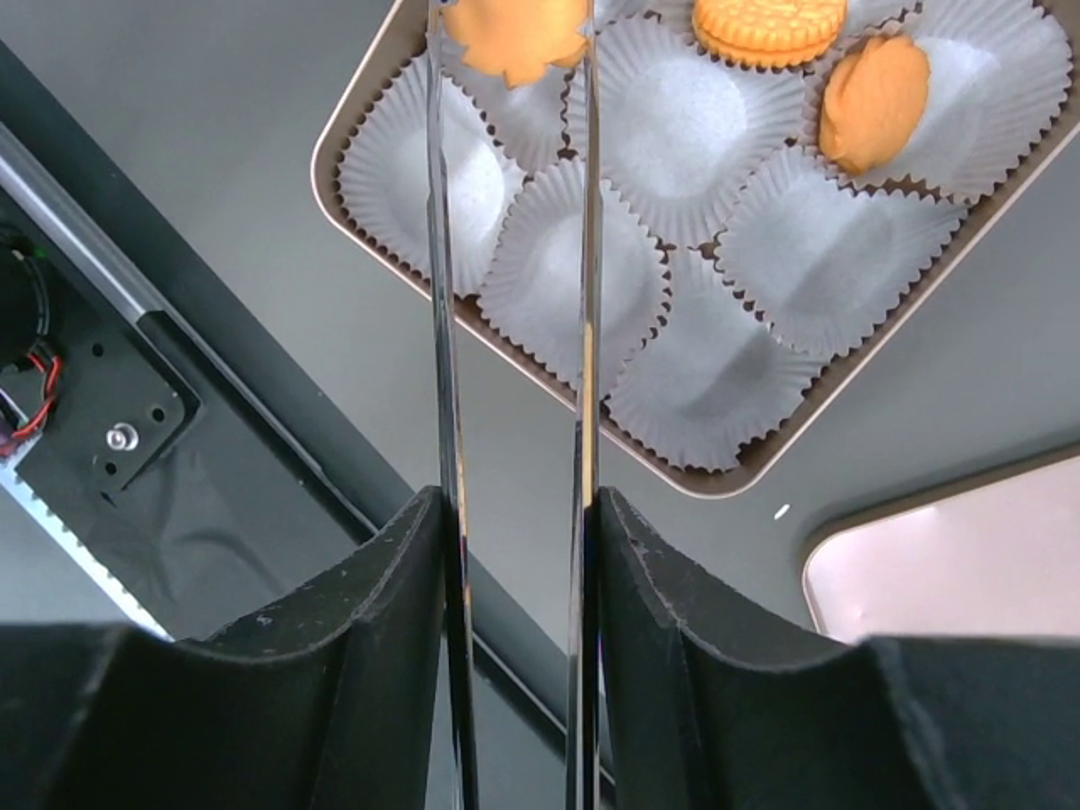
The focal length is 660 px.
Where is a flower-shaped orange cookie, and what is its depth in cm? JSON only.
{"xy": [512, 37], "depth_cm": 19.5}
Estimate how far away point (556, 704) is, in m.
0.32
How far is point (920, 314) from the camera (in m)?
0.25
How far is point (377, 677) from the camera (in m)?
0.07
